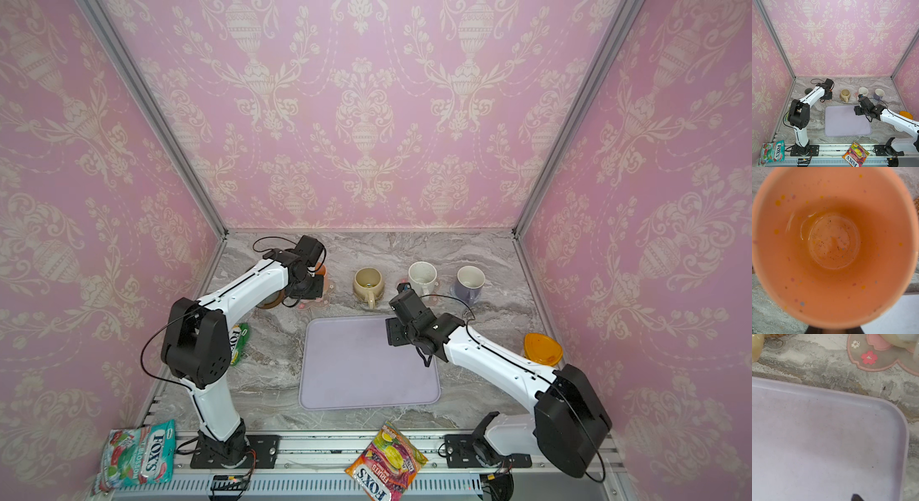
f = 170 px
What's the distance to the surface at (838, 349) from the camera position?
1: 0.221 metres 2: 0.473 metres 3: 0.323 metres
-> 1: 0.221 metres
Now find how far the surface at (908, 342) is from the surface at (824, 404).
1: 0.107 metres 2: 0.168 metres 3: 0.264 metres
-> 1: 0.107 metres
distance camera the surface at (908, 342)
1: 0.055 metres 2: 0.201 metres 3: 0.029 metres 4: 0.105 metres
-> 2: 0.201 metres
